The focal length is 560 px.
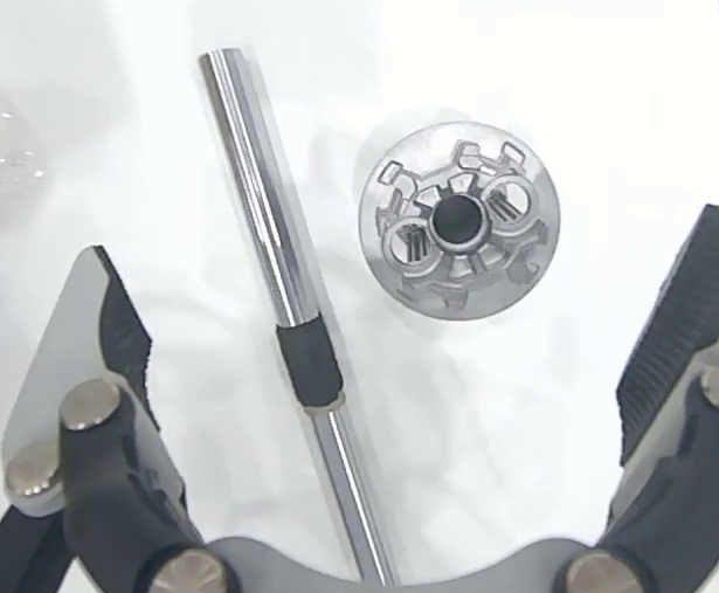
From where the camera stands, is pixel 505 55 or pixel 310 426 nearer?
pixel 505 55

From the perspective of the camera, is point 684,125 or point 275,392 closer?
point 684,125

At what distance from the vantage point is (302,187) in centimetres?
22.0

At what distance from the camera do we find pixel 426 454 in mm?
251

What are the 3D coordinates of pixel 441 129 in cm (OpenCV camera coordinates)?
(2.9, -5.8, 19.9)

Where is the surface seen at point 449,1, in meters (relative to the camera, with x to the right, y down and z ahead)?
(0.032, -0.105, 0.191)

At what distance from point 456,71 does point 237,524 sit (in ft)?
0.69

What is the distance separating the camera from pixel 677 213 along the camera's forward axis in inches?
8.18

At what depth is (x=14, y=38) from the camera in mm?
212

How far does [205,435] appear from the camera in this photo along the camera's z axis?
25.8 centimetres

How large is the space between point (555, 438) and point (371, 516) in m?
0.08

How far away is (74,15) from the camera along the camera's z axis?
207 mm

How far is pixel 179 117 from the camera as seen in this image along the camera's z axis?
21.6 cm

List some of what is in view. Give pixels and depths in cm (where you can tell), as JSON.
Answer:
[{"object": "shiny metal rod", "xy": [263, 188], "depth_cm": 21.2}, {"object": "round metal hub", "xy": [455, 220]}]

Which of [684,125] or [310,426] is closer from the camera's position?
[684,125]

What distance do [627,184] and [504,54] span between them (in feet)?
0.23

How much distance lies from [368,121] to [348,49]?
1.10 inches

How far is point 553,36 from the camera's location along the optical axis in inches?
7.53
